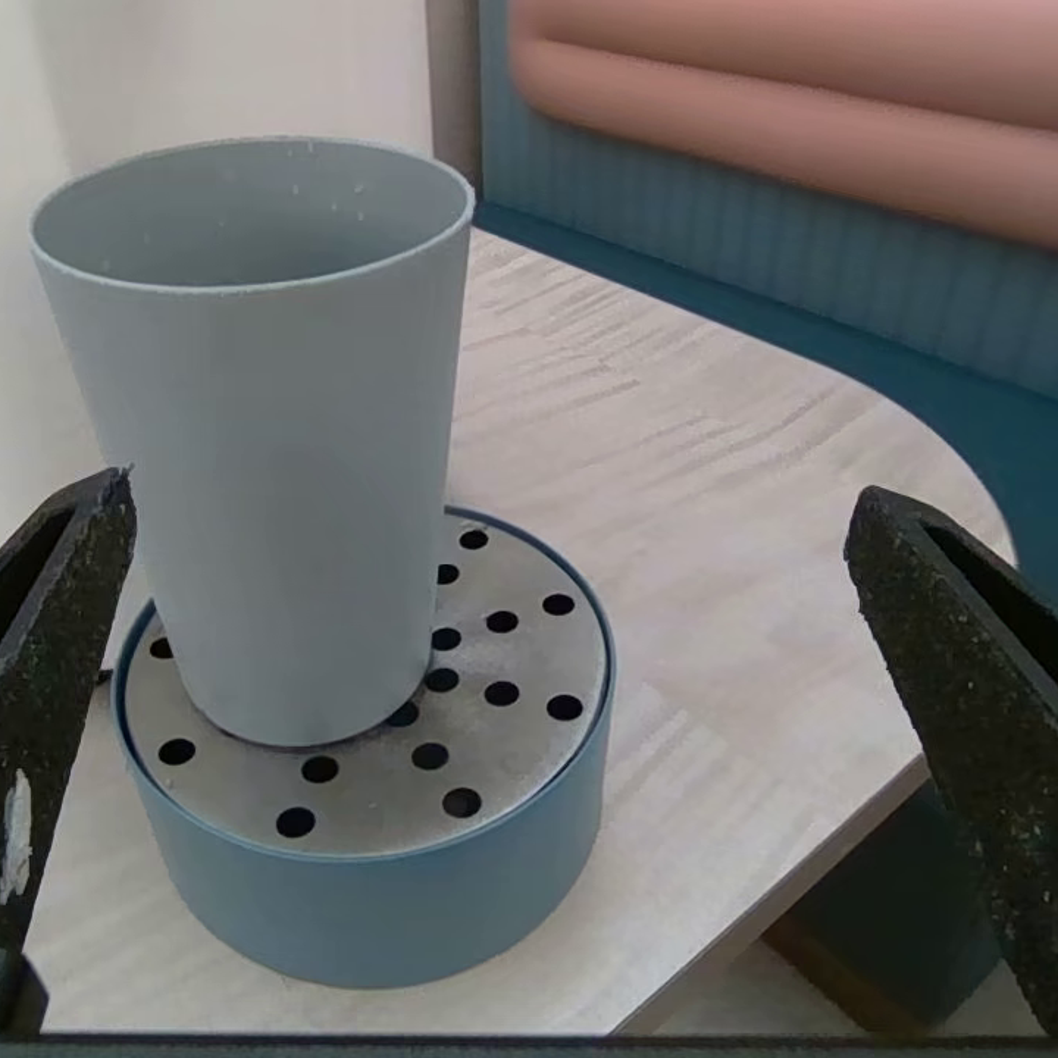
### After mirroring the image top-to-bottom, is the grey-blue cup at pixel x=250, y=259 on the left or right side?
Left

### If the grey-blue cup at pixel x=250, y=259 gets towed away from the middle of the image, which side goes last, right or left?
Right

